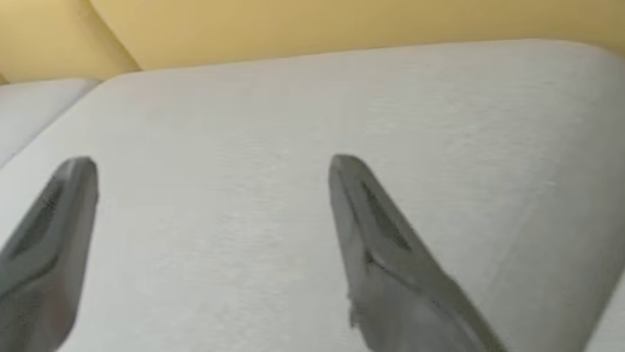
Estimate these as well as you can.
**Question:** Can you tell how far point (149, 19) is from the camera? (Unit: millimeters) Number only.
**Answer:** 1144

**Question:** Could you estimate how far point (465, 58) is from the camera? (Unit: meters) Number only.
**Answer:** 0.636

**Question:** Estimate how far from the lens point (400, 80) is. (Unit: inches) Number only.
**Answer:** 25.7

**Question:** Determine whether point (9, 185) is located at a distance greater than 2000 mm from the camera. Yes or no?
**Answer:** No

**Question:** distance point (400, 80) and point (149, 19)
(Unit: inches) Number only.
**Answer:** 26.8

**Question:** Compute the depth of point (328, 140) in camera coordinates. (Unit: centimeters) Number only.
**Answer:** 61.1

